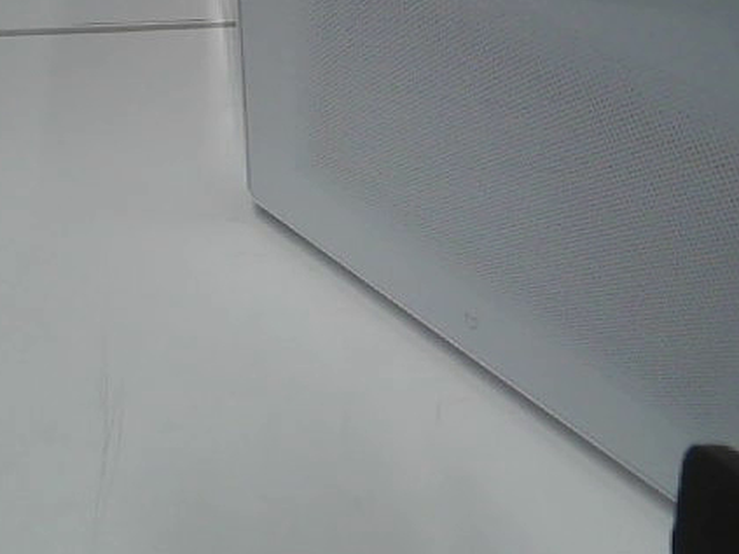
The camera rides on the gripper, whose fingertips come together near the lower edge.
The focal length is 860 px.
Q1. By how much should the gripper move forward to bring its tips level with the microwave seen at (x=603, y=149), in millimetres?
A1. About 216 millimetres

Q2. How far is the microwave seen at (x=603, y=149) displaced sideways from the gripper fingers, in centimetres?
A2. Right: 10.2 centimetres

